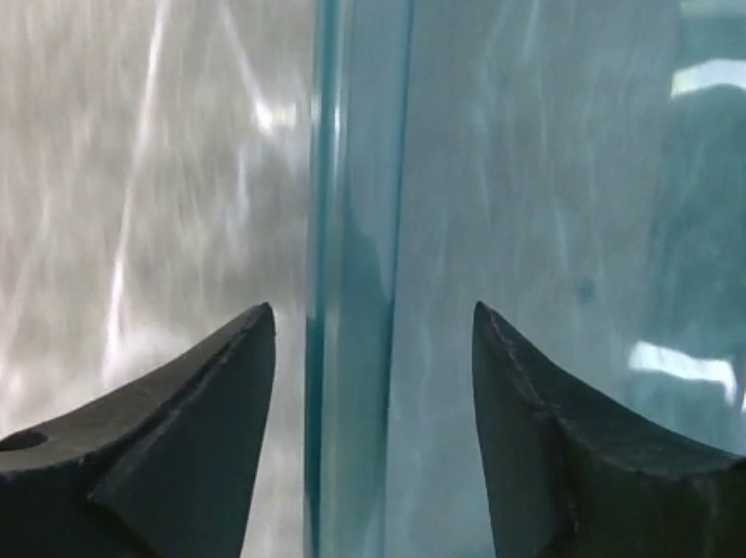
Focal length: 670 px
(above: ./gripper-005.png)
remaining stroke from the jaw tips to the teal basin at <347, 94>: 0.07 metres
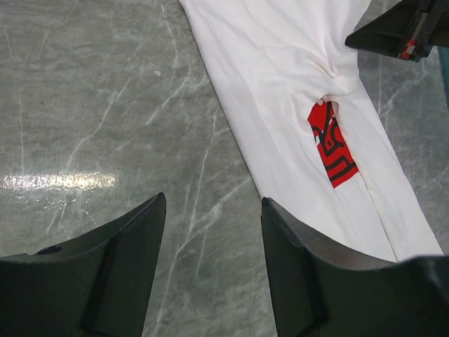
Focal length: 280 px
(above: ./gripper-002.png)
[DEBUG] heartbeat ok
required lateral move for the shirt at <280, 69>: right
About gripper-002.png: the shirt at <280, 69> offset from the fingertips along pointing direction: 0.28 metres
